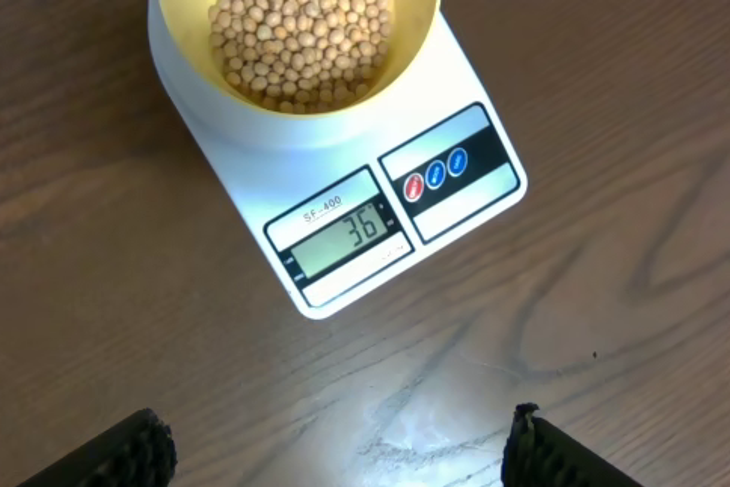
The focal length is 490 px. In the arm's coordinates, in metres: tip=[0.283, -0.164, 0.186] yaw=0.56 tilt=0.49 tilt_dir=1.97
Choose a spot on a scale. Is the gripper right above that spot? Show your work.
Scale: pixel (361, 187)
Spot straight below the gripper: (312, 337)
Gap right in the picture ~ 0.025 m
Gap up in the picture ~ 0.083 m
Picture right, in the arm's axes = (cos(yaw), sin(yaw)) = (cos(0.56), sin(0.56)) = (0.847, 0.531)
Picture up, in the arm's axes = (-sin(yaw), cos(yaw)) = (-0.531, 0.847)
Move = gap right * picture right + gap up * picture up = 0.025 * (0.847, 0.531) + 0.083 * (-0.531, 0.847) = (-0.023, 0.084) m
Goal = tip + move = (0.283, -0.164) + (-0.023, 0.084) = (0.260, -0.080) m
Distance to move = sqrt((-0.023)**2 + 0.084**2) = 0.087 m
Lined up (within 0.02 m)? 0.087 >= 0.02, so no
